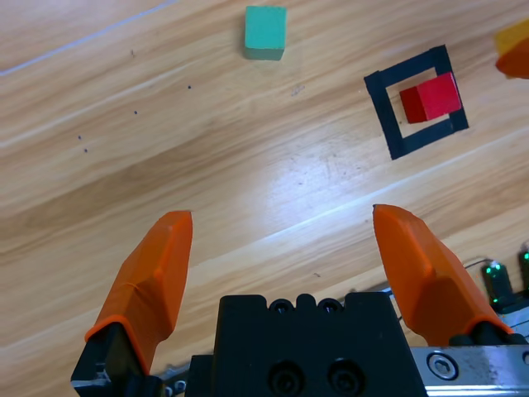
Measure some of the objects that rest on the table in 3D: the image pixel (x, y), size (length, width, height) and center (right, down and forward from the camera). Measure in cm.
- green cube: [265, 26], [4.5, 4.0, 4.0], [0.0, -17.1, 34.3] cm
- red cube: [431, 99], [4.6, 4.0, 4.2], [18.1, -10.9, 36.2] cm

